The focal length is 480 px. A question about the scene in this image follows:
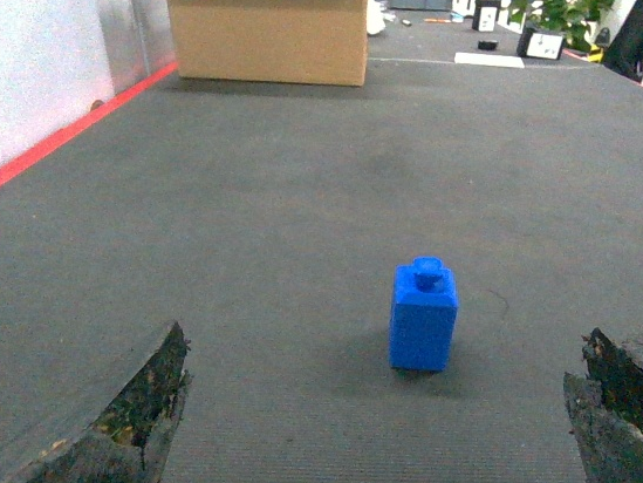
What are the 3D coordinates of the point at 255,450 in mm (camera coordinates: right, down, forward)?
(-44, 141, 323)

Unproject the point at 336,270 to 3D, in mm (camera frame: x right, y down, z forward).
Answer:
(16, 30, 495)

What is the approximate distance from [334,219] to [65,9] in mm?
680

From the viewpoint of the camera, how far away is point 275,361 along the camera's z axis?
1.276ft

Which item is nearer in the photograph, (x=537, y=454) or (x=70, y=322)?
(x=537, y=454)

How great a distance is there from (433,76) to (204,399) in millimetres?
1138

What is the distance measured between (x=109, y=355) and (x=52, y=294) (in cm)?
11.3

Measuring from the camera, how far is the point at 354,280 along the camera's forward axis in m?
0.480

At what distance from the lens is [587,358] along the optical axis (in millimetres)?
98

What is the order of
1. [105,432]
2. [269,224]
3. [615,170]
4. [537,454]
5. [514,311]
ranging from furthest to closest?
[615,170], [269,224], [514,311], [537,454], [105,432]

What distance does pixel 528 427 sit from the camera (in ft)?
1.093

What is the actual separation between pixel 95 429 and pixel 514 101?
3.816 ft

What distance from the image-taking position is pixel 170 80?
3.845 feet

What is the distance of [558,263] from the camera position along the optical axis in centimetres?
50.4

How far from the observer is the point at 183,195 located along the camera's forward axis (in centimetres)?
64.3

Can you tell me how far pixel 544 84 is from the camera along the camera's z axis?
121.7 cm

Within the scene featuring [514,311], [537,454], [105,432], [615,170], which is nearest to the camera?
[105,432]

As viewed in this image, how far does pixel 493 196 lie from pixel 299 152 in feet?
1.035

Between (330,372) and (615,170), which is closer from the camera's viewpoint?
(330,372)

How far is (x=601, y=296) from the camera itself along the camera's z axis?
0.455 m

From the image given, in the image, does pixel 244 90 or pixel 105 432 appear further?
pixel 244 90

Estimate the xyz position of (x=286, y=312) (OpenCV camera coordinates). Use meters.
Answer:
(-0.032, 0.065, 0.440)

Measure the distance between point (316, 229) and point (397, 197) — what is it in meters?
0.139
